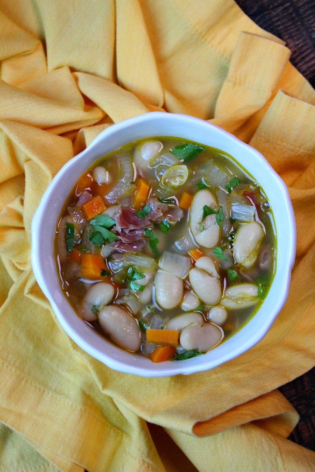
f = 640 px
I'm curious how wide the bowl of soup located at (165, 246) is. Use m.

0.126 m

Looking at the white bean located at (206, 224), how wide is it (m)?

Approximately 0.013 m.

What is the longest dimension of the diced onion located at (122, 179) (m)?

It's about 0.024 m long.

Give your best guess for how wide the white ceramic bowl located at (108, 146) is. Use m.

0.122 m wide.

